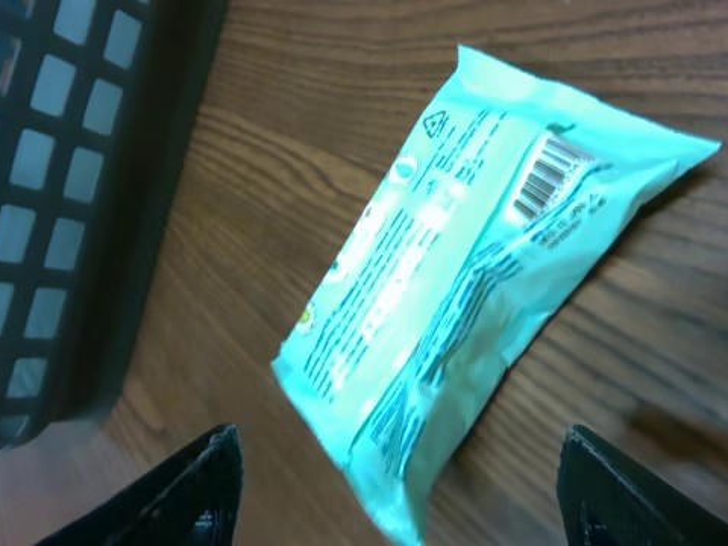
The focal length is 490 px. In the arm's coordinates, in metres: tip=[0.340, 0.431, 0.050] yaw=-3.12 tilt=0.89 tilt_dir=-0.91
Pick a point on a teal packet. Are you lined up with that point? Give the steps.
Teal packet: pixel (525, 175)
Spot straight below the gripper: (519, 432)
Gap right in the picture ~ 0.016 m
Gap up in the picture ~ 0.066 m
Picture right, in the arm's axes = (cos(yaw), sin(yaw)) = (cos(-3.12), sin(-3.12)) = (-1.000, -0.022)
Picture up, in the arm's axes = (-sin(yaw), cos(yaw)) = (0.022, -1.000)
Move = gap right * picture right + gap up * picture up = 0.016 * (-1.000, -0.022) + 0.066 * (0.022, -1.000) = (-0.015, -0.066) m
Goal = tip + move = (0.340, 0.431) + (-0.015, -0.066) = (0.325, 0.365) m
Length of the move = sqrt((-0.015)**2 + (-0.066)**2) = 0.068 m
Lined up (within 0.02 m)? 0.068 >= 0.02, so no
